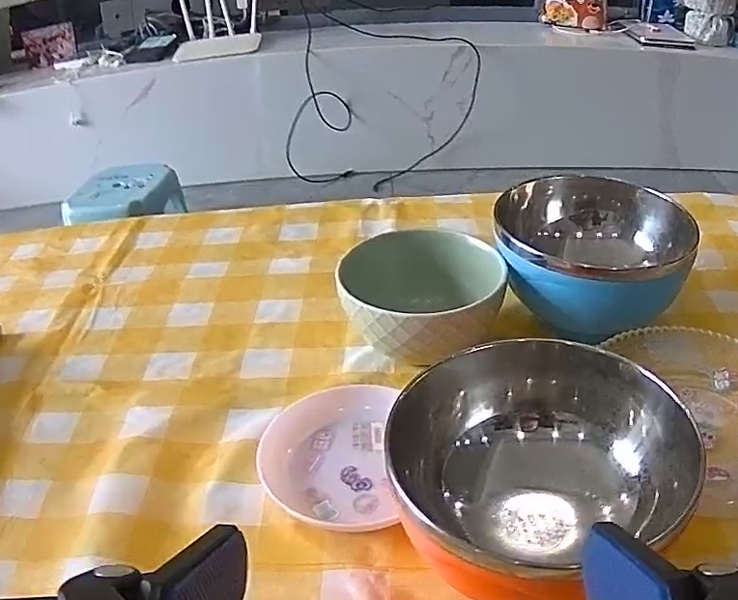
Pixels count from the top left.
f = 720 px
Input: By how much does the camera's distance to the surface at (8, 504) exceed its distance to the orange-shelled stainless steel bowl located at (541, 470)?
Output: 0.049 m.
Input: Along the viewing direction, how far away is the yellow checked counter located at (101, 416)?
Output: 0.398 m.
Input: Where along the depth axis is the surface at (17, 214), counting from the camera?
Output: 1.637 m.
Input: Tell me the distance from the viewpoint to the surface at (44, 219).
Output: 1.591 m.
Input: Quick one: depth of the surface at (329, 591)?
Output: 0.292 m.
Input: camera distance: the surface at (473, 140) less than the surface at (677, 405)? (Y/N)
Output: N.
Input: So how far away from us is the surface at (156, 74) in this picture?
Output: 1.516 m.
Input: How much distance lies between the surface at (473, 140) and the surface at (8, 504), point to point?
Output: 1.410 m.
